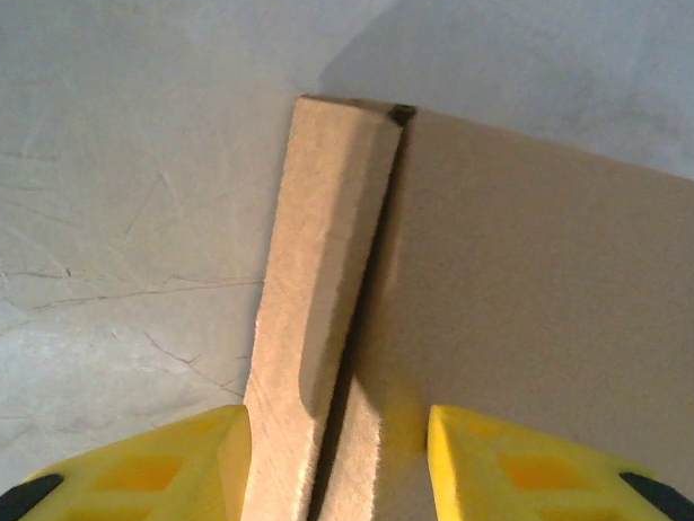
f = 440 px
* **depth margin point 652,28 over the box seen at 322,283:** 7.6 centimetres
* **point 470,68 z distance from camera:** 13.3 centimetres
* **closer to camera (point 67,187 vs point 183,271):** Point 67,187
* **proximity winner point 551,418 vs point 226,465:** Point 226,465
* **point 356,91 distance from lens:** 11.7 centimetres
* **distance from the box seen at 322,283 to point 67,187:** 5.8 centimetres
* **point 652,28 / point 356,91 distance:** 13.3 centimetres
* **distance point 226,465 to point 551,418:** 8.7 centimetres
